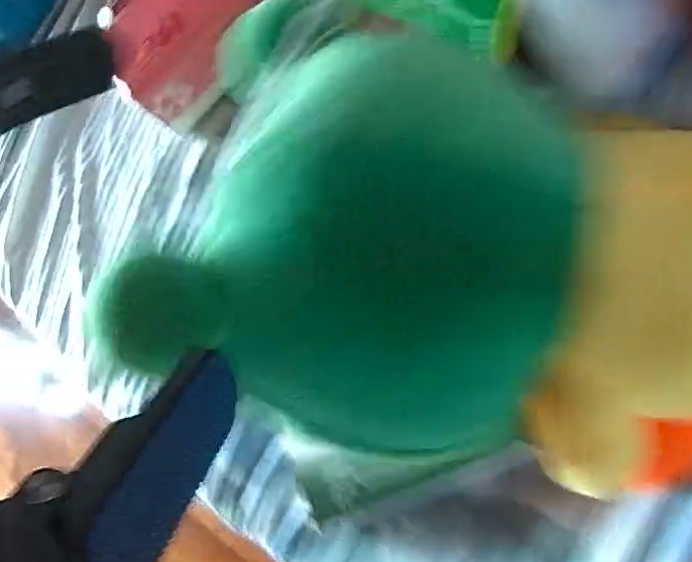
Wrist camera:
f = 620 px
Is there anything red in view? Yes, near the top left.
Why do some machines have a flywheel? A flywheel stores spinning energy, which helps a machine run at a steadier speed.
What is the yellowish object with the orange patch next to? It is next to a big, rounded green object.
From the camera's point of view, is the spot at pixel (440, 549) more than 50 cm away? no
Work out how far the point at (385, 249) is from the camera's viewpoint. around 13.1 cm
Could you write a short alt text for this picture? A blurry close-up of a rounded green object near a dark gripper, with other colorful things around it.
